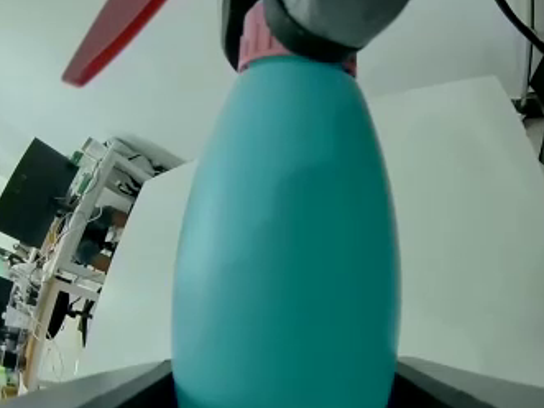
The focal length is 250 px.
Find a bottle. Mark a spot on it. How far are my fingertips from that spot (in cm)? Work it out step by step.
Where the fingertips would meet: at (298, 355), depth ≈ 11.0 cm
Bottle: at (288, 265), depth ≈ 5.5 cm
Forward = object depth - fingertip depth = 5.5 - 11.0 = -5.5 cm
Right of the fingertips ≈ -0.6 cm
Down from the fingertips ≈ -4.8 cm
Straight-line distance = sqrt(forward^2 + right^2 + down^2) = sqrt((-5.5)^2 + (-0.6)^2 + (-4.8)^2) = 7.3 cm
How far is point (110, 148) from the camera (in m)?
1.353
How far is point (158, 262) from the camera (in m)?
0.443
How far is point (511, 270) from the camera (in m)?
0.160
